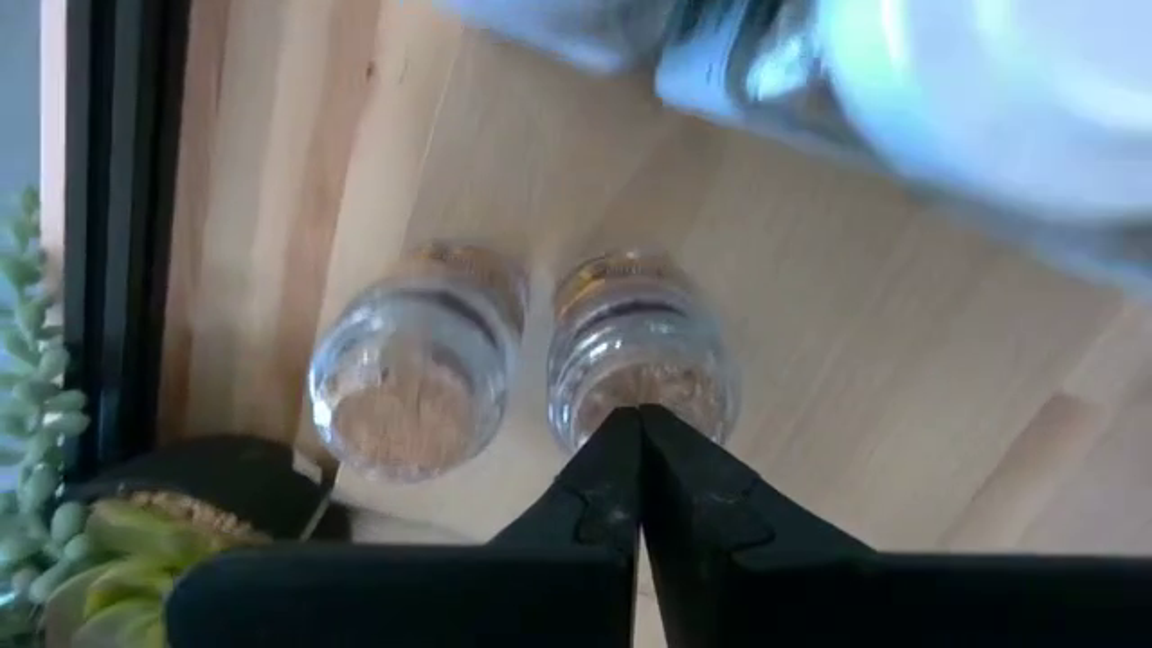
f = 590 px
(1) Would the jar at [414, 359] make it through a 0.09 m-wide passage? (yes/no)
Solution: Yes
